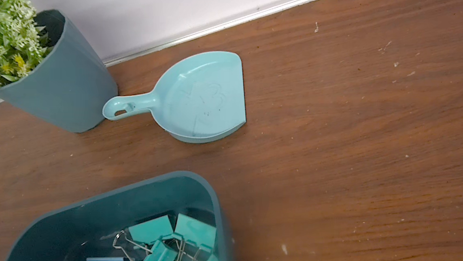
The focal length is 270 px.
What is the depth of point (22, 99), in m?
0.35
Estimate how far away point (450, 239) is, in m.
0.25
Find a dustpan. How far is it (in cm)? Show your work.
Location: (194, 101)
Edge pixels: (103, 107), (243, 93)
Size in pixels = √((243 - 103)² + (107 - 93)²) = 141 px
Actual size ≈ 21.1 cm
Distance = focal length × actual size / size in pixels = 270 × 21.1 / 141 = 40.4 cm
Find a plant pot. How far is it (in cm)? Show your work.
Location: (64, 91)
Edge pixels: (41, 118), (85, 40)
Size in pixels = √((85 - 41)² + (118 - 40)²) = 90 px
Actual size ≈ 12.1 cm
Distance = focal length × actual size / size in pixels = 270 × 12.1 / 90 = 36.3 cm
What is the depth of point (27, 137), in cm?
49.9
